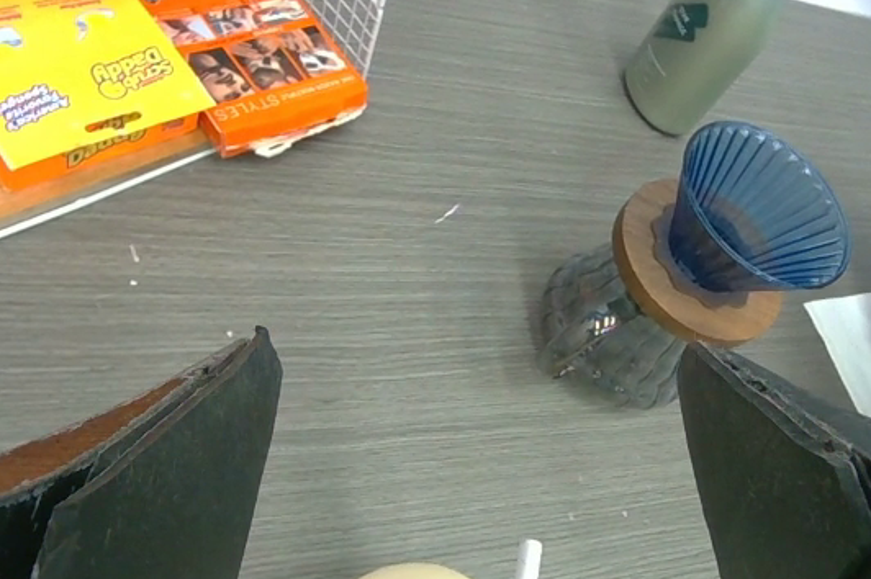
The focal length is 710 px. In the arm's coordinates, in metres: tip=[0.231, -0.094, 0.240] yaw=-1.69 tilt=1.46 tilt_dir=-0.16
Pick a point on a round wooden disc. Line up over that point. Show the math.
Round wooden disc: pixel (698, 314)
Going straight down, the gripper lands at: (313, 567)
Error right in the picture ≈ 0.159 m
Error up in the picture ≈ 0.111 m
Picture right, in the arm's axes = (cos(yaw), sin(yaw)) = (cos(-1.69), sin(-1.69)) = (-0.119, -0.993)
Picture up, in the arm's axes = (-sin(yaw), cos(yaw)) = (0.993, -0.119)
Move = error right * picture right + error up * picture up = 0.159 * (-0.119, -0.993) + 0.111 * (0.993, -0.119) = (0.091, -0.171) m
New position = tip + move = (0.231, -0.094) + (0.091, -0.171) = (0.322, -0.265) m
Length of the move = sqrt(0.091^2 + (-0.171)^2) = 0.194 m
Lined up before the move (within 0.02 m)? 0.194 >= 0.02, so no
